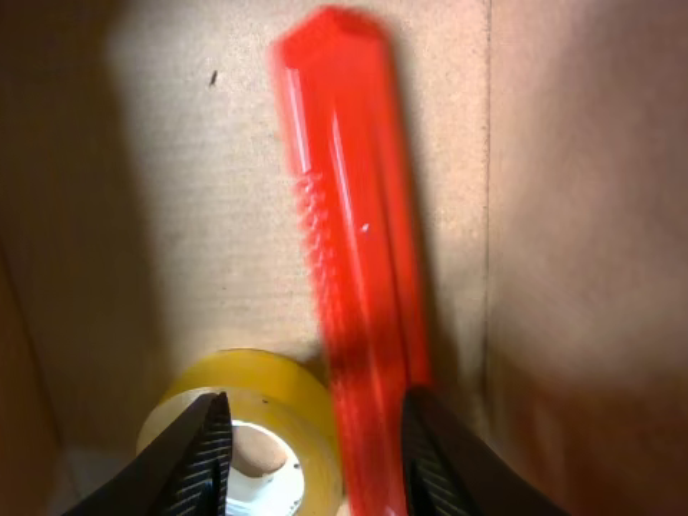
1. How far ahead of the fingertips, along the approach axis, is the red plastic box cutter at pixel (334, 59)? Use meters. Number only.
0.034
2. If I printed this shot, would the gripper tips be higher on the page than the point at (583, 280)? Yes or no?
No.
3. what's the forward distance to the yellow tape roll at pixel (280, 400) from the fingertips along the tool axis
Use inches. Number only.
0.7
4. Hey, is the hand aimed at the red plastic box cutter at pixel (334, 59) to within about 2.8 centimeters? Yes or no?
No.
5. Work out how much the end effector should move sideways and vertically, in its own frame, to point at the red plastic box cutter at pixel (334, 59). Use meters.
right: 0.004, then up: 0.068
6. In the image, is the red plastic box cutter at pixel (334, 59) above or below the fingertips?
Above.
